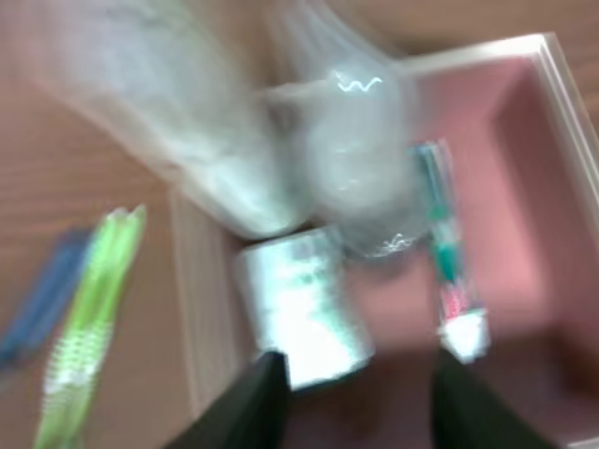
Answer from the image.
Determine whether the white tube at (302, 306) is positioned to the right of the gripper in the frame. no
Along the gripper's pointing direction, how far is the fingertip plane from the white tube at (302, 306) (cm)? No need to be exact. about 12 cm
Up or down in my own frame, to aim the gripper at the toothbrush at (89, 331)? down
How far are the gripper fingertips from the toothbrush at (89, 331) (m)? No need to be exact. about 0.26 m
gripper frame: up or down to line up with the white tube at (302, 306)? down
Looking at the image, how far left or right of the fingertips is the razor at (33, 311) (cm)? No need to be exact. 22 cm left
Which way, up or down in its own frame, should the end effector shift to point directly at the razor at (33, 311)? down
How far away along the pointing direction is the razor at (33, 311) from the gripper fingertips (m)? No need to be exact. about 0.16 m
